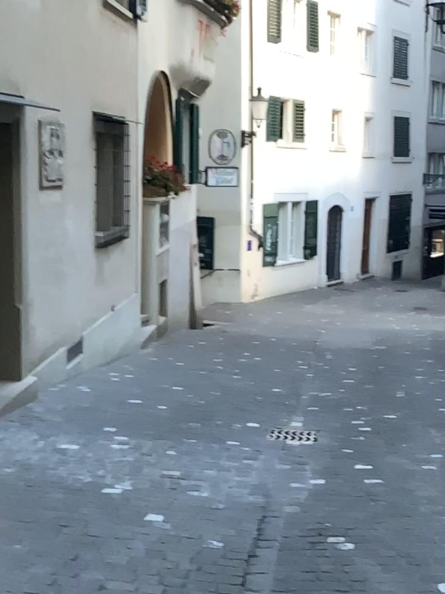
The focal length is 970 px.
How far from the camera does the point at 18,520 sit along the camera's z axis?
170 inches

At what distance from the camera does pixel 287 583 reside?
145 inches

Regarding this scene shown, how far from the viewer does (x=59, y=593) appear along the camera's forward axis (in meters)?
3.49

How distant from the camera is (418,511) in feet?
15.1

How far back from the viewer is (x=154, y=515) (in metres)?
4.52
